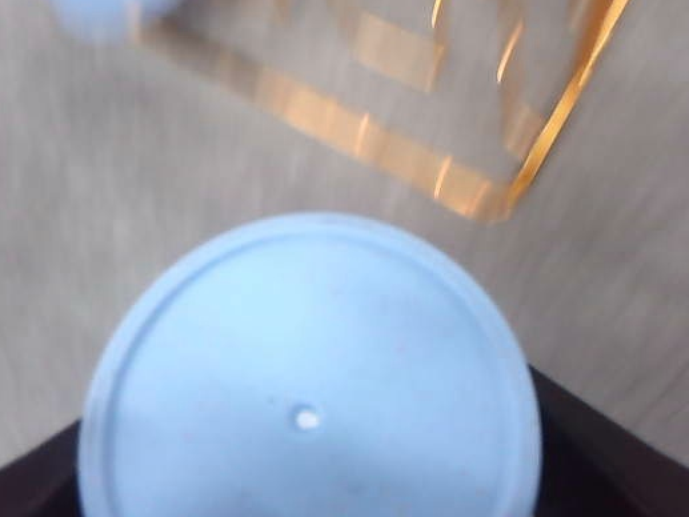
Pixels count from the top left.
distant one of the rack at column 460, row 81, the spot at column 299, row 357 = rack at column 460, row 81
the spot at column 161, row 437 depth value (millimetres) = 79
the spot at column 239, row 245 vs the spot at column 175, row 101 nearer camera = spot at column 239, row 245
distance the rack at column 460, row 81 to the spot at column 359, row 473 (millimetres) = 237
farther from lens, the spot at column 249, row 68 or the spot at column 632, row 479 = spot at column 249, row 68
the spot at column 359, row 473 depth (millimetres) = 76
